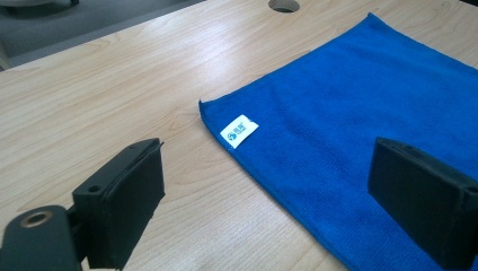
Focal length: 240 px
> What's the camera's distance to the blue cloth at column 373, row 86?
27.0 cm
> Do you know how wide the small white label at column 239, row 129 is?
2.0 cm
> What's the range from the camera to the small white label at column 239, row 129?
22.7 cm
